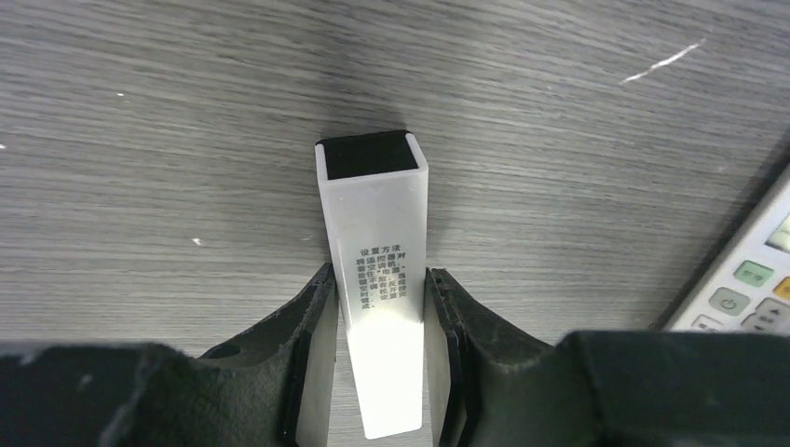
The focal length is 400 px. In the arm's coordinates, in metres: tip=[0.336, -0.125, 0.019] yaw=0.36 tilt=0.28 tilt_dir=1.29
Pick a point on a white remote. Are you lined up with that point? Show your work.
White remote: pixel (739, 298)
Where the gripper would land: (386, 273)
Gap right in the picture: about 0.159 m
Gap up in the picture: about -0.029 m
Picture right, in the arm's axes = (cos(yaw), sin(yaw)) = (cos(0.36), sin(0.36)) = (0.936, 0.352)
Picture up, in the arm's axes = (-sin(yaw), cos(yaw)) = (-0.352, 0.936)
Move = gap right * picture right + gap up * picture up = 0.159 * (0.936, 0.352) + (-0.029) * (-0.352, 0.936) = (0.159, 0.029) m
Goal = tip + move = (0.336, -0.125) + (0.159, 0.029) = (0.495, -0.096) m
Length of the move = sqrt(0.159^2 + 0.029^2) = 0.162 m
Lined up (within 0.02 m)? 0.162 >= 0.02, so no
